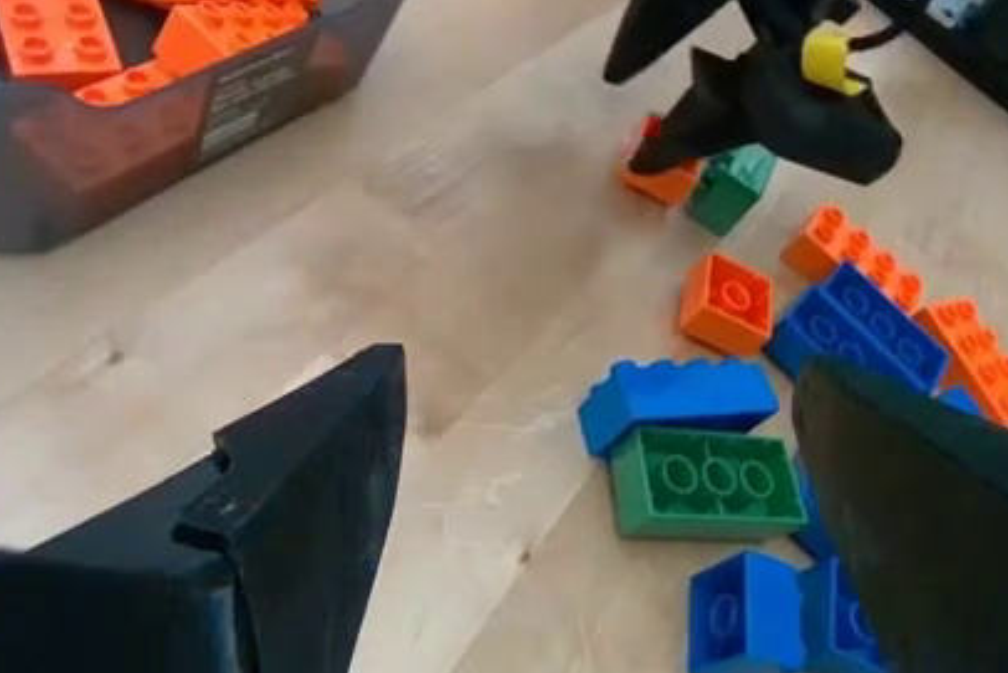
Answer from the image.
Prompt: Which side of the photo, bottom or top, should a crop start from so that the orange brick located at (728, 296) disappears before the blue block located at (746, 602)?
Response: Top

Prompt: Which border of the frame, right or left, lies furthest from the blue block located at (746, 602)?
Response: Left

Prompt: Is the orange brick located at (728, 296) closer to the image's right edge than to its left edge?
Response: Yes

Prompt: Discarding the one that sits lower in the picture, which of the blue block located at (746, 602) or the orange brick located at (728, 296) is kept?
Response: The orange brick

